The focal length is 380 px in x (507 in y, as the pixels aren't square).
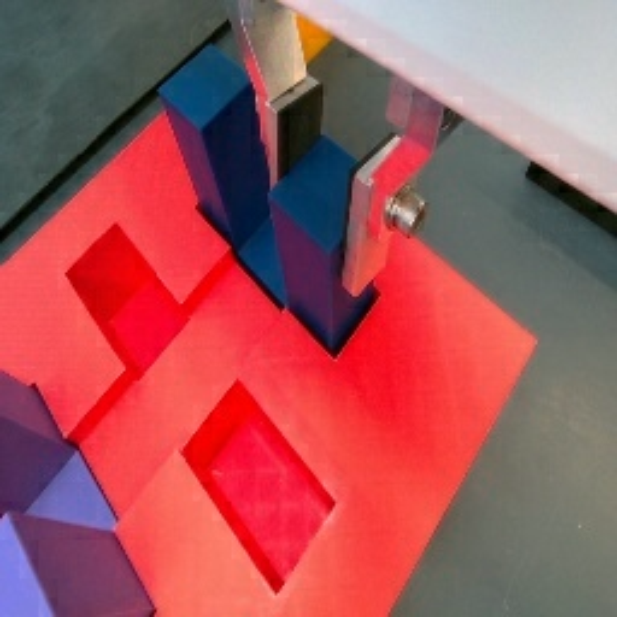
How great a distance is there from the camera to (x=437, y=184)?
266mm

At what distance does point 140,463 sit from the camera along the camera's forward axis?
0.172 meters

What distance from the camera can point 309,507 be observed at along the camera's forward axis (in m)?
0.188

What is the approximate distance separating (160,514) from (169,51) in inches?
11.64

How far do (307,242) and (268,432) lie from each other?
0.097 meters

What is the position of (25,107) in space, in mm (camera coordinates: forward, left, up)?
(282, 209, 116)

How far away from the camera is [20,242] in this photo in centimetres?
28.5

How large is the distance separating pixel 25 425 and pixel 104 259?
88 mm

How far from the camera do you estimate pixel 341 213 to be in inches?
5.26

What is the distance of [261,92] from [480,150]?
0.678ft

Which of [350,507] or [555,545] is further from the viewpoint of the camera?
[555,545]

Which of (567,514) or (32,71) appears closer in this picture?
(567,514)

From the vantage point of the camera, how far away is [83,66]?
11.70 inches

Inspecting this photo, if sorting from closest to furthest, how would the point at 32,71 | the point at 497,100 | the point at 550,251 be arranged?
the point at 497,100 → the point at 550,251 → the point at 32,71

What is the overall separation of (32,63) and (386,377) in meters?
0.312

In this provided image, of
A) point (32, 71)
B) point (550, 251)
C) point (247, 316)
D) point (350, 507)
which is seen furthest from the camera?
point (32, 71)

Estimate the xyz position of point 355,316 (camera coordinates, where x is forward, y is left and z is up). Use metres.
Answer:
(0.173, -0.025, -0.002)

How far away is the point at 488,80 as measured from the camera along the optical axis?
61 millimetres

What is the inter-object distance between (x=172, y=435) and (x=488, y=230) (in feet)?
0.704

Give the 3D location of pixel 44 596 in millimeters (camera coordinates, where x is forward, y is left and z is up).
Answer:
(97, 66, -55)

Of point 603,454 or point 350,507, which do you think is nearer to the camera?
point 350,507

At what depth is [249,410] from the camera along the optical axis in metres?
0.204

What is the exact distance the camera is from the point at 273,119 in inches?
5.09
